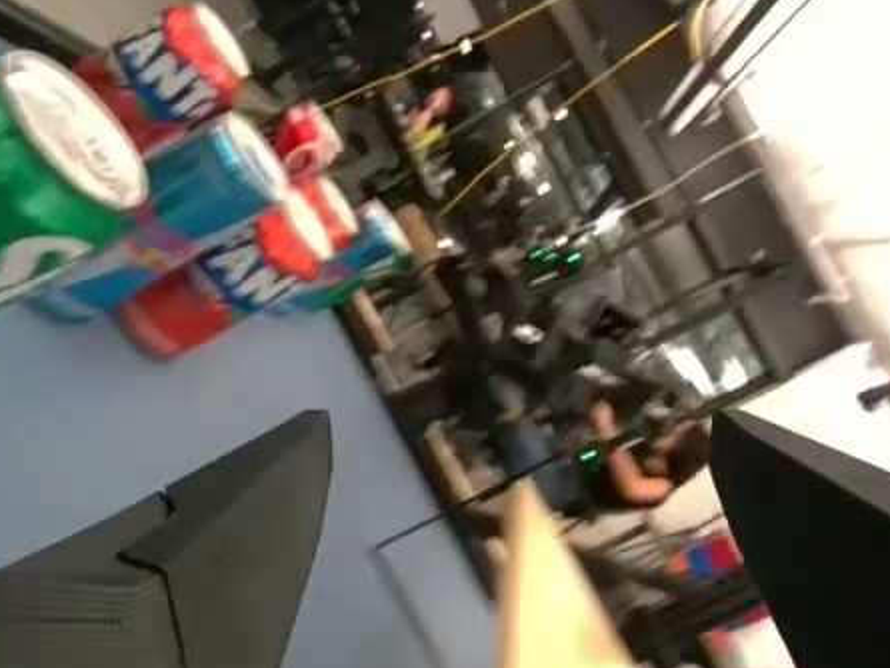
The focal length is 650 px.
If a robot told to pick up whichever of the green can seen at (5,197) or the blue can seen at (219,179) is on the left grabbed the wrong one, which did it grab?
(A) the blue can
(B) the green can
(A) the blue can
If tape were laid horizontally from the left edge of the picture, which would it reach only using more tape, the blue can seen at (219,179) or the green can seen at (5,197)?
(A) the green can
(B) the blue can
(B) the blue can
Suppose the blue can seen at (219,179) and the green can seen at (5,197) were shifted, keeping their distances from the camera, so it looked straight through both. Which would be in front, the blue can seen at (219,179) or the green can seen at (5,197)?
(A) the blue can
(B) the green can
(B) the green can
